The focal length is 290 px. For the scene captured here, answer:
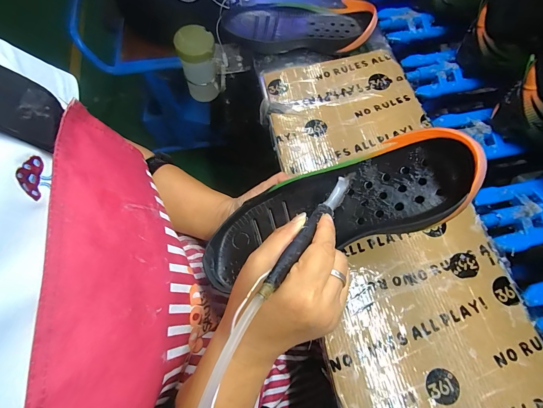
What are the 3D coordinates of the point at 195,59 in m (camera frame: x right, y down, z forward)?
(-0.144, -0.273, 0.555)

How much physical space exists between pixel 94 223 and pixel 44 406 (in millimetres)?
103

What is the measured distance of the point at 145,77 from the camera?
2.970 feet

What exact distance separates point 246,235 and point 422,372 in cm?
24.3

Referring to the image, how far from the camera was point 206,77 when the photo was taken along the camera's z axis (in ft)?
1.98

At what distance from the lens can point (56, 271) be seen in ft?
0.56

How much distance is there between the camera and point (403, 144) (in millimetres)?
273

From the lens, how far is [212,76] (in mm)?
604

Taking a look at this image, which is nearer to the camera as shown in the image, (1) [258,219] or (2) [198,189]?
(1) [258,219]

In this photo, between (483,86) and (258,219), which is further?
(483,86)

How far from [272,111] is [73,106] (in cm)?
30.4

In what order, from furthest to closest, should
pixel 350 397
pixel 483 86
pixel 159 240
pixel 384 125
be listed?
pixel 483 86, pixel 384 125, pixel 350 397, pixel 159 240

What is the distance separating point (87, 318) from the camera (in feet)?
0.58

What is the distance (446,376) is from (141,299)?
322 mm

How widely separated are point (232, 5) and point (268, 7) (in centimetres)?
6.7

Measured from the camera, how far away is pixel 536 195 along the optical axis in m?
0.43

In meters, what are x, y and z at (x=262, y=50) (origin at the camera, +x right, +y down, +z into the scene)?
(-0.016, -0.274, 0.524)

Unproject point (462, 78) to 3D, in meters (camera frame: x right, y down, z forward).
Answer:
(0.352, -0.232, 0.541)

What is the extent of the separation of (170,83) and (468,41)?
78.9 cm

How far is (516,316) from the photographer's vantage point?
1.102 ft

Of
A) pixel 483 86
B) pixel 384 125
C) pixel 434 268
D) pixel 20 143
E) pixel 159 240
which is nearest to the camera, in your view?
pixel 20 143

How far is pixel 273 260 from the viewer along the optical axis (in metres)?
0.21
